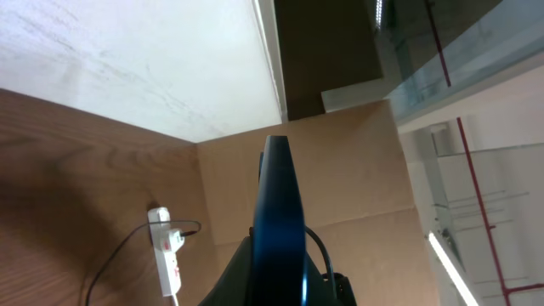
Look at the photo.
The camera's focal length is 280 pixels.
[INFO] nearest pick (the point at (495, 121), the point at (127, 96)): The point at (127, 96)
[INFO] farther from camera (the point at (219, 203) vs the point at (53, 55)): The point at (219, 203)
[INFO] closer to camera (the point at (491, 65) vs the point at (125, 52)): The point at (125, 52)
